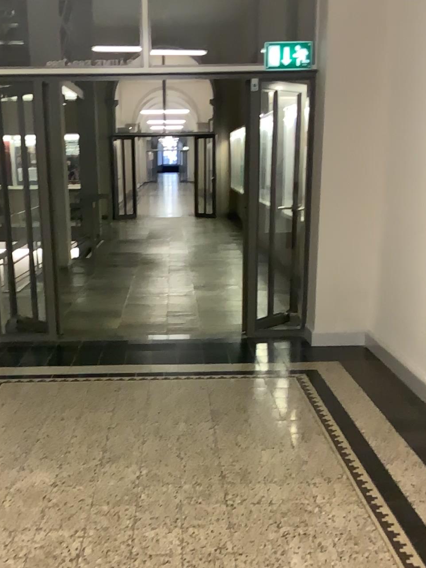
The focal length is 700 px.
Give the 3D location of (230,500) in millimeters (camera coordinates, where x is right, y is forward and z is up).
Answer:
(79, 3107, -971)

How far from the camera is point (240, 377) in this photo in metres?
4.79

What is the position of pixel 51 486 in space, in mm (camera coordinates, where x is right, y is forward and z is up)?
(-755, 3194, -947)

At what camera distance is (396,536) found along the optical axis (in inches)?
110

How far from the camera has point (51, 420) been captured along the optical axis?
4.01 m

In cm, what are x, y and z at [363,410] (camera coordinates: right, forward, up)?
(90, 420, -76)

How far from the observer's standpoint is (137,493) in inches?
124

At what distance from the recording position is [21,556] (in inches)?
103

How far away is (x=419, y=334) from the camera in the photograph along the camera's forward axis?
14.5 ft

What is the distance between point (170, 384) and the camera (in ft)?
15.3

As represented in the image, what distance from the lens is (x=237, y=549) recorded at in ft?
8.84

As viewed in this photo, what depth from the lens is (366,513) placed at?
300cm
